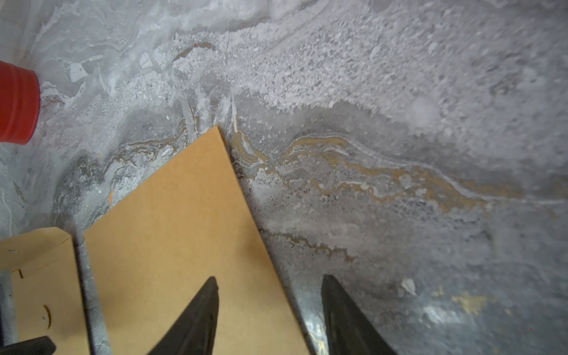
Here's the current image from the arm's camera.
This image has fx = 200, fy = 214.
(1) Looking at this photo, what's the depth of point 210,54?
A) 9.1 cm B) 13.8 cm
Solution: B)
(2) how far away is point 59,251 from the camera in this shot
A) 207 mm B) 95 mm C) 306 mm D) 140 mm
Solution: A)
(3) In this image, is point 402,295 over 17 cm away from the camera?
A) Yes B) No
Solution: B)
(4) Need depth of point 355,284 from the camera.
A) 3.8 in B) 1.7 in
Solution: A)
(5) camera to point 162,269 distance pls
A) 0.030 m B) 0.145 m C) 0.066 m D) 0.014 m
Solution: B)
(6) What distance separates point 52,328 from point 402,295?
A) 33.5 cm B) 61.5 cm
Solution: A)
